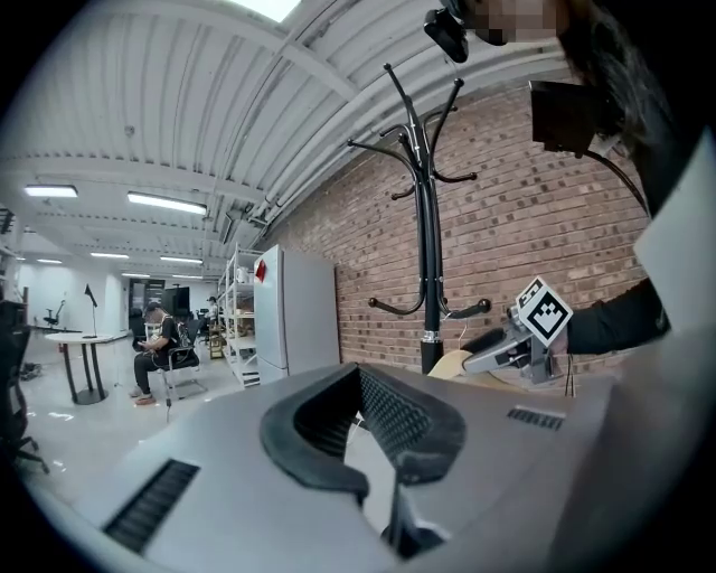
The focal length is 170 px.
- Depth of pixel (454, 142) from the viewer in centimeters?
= 88.4
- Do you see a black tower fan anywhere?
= no
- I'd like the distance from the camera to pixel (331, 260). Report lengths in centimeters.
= 163.3
